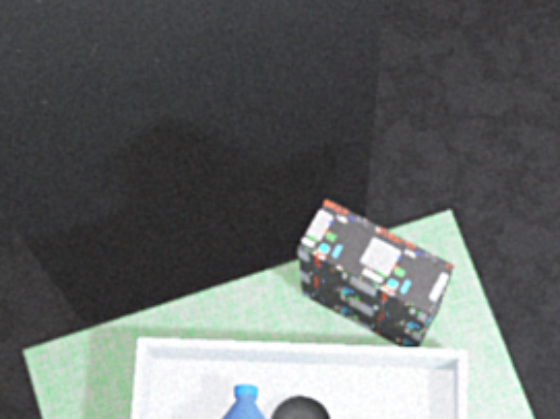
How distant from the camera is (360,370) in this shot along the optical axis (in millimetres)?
1478

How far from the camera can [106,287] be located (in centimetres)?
225.5

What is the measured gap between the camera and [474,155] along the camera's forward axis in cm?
249.7

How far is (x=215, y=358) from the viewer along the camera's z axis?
147.1cm

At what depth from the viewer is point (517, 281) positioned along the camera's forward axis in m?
2.403

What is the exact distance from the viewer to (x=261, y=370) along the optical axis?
1.483 metres

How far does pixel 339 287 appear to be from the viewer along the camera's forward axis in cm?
139.4
